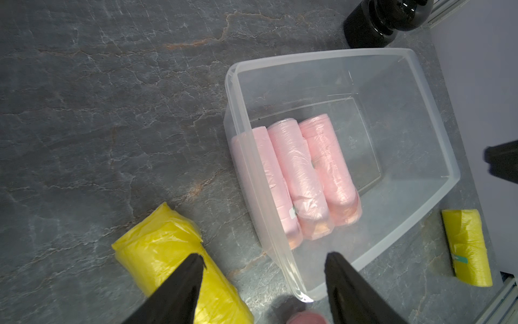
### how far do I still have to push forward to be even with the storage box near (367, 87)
0.280 metres more.

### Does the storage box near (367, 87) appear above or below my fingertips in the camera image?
In the camera image, the storage box near (367, 87) is above the fingertips.

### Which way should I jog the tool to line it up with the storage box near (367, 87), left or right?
Right, judging by the image.

